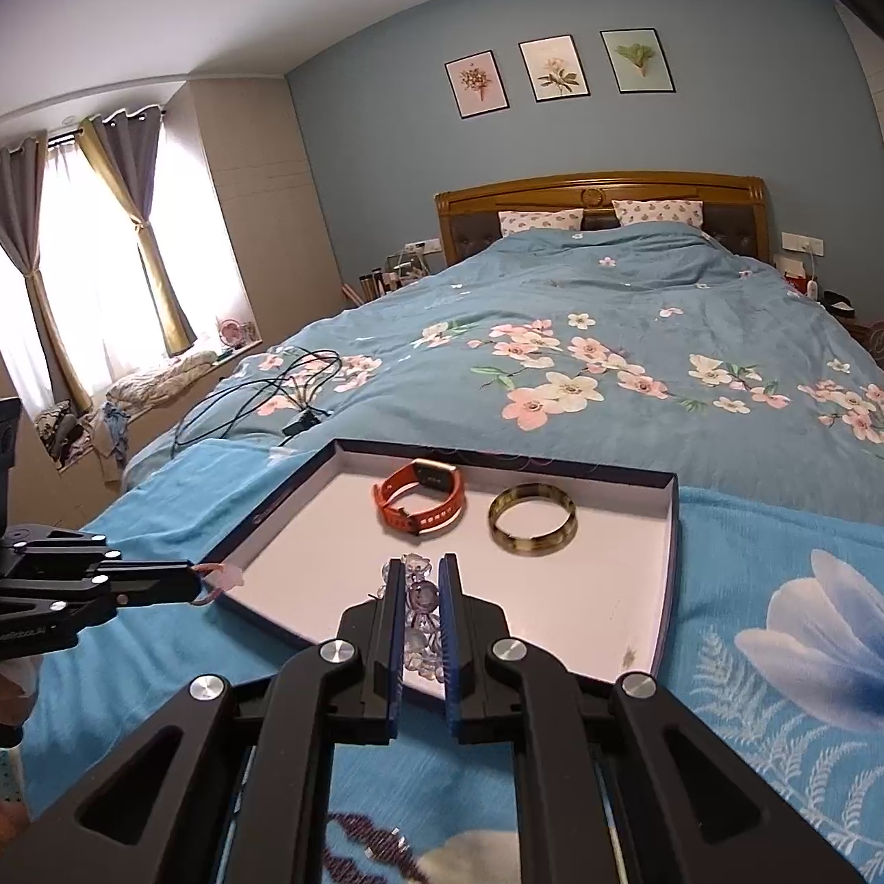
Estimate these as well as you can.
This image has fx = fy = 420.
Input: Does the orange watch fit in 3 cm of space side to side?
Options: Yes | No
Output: No
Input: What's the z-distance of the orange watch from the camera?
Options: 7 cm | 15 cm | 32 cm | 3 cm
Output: 32 cm
